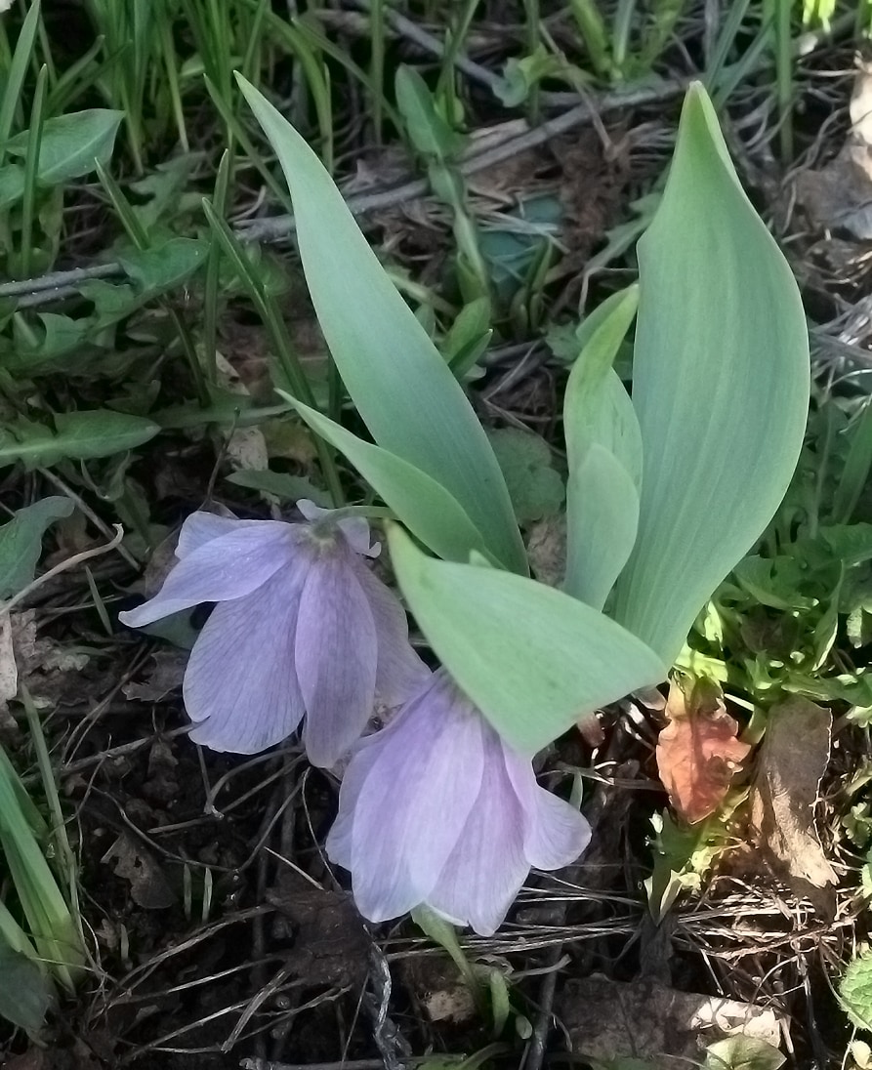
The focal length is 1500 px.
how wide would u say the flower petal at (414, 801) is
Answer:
About 1.8cm.
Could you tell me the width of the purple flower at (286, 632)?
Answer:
About 4.2cm.
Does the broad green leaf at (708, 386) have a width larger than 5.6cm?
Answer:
No.
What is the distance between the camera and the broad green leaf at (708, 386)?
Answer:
About 22.2cm.
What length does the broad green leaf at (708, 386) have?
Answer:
About 8.4cm.
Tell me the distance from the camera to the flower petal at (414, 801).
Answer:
About 20.9cm.
